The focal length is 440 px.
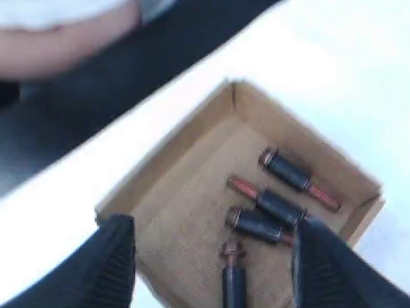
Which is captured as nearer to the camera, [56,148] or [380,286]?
[380,286]

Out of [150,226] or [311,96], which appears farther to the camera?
[311,96]

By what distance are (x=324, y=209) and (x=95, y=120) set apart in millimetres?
219

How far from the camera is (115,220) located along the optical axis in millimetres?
111

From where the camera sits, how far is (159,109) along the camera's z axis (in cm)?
41.0

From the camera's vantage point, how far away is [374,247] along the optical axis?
0.357 meters

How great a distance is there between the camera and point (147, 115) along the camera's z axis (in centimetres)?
40.7

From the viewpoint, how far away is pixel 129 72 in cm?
42.9

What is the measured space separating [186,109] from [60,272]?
0.329 meters

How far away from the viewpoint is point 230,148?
39.2cm

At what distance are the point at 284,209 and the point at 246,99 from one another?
0.097m

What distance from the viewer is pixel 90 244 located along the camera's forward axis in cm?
9.9

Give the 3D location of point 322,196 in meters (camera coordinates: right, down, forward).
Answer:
(0.096, 0.034, 0.361)

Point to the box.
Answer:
(182, 159)

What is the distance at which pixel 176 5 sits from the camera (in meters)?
0.466

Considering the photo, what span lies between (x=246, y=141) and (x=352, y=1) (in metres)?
0.207

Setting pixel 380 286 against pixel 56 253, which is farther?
pixel 56 253

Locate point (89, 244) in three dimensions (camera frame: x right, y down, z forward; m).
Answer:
(-0.025, 0.020, 0.099)
